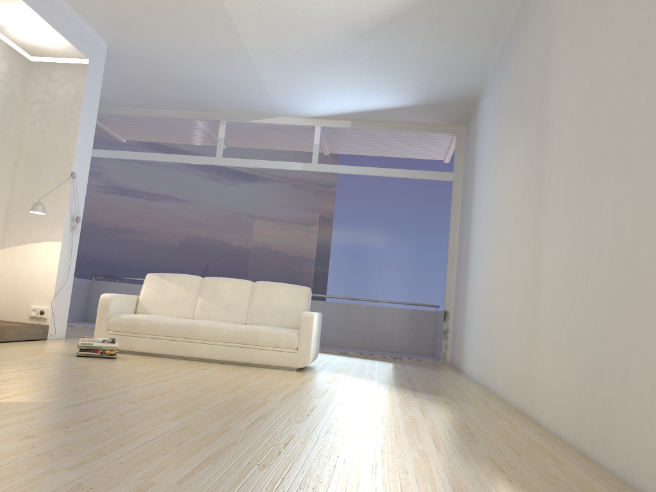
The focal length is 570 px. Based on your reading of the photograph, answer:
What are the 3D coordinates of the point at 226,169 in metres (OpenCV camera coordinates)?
(-2.58, -1.95, 14.45)

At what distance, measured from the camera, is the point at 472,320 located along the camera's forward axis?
6.55 metres

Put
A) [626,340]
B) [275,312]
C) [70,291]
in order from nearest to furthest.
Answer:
[626,340] → [275,312] → [70,291]

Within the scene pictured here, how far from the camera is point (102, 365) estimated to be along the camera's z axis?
4491 mm

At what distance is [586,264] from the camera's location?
297cm

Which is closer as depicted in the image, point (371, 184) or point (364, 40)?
point (364, 40)

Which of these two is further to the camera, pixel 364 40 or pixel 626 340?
pixel 364 40

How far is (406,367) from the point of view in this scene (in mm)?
7048

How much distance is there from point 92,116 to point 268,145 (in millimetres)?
3977

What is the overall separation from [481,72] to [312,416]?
5.08 meters

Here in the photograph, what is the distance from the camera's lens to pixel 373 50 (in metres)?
6.48

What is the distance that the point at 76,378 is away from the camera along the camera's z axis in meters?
3.71

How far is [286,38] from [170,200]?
316 inches

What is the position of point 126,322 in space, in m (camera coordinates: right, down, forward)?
(-1.97, 0.75, 5.57)

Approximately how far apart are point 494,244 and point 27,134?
5346mm

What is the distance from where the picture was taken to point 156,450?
2.14 m

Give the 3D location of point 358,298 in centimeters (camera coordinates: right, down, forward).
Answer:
(46, 80, 855)

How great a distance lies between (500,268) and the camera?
5.21 metres

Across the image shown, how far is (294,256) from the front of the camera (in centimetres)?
873

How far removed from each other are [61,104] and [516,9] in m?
5.04

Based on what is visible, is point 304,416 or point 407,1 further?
point 407,1

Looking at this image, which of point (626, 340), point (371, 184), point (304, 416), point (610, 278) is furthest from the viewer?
point (371, 184)

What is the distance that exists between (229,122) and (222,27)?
293 cm
